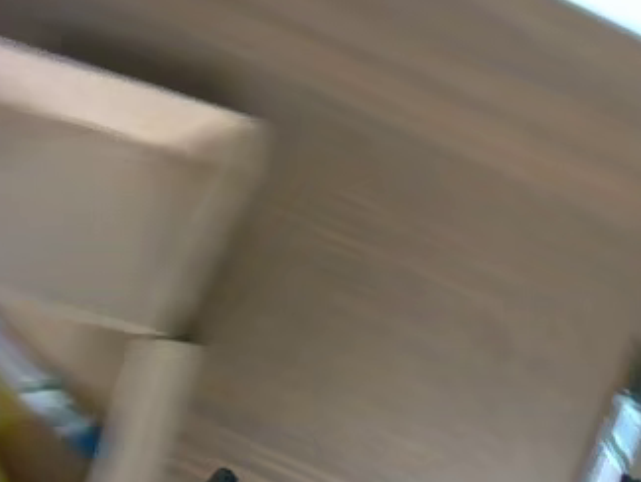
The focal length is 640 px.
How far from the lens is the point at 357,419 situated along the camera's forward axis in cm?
41.9

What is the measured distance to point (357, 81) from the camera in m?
0.465

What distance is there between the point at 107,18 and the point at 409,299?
28.1 centimetres

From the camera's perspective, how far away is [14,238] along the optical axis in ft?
1.195

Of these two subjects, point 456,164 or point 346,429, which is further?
point 456,164

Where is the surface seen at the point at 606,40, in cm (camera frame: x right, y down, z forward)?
(22.0, -15.5, 47.0)

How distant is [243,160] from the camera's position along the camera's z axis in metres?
0.443

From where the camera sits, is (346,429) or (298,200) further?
(298,200)

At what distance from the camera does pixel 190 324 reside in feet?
1.422

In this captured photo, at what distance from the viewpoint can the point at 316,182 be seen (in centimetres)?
45.1

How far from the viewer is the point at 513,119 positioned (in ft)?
1.503

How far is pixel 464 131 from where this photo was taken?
45.7 centimetres

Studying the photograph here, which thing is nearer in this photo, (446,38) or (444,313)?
(444,313)

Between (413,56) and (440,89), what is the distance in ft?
0.104

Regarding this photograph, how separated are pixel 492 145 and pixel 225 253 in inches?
7.93

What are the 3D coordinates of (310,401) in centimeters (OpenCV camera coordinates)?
(-0.5, 10.5, 42.2)

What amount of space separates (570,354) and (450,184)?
147mm

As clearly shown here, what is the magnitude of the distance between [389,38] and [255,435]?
292 mm

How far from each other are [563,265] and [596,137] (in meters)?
0.102

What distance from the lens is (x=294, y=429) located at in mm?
419

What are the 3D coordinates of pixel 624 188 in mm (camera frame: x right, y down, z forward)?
(225, -40, 447)
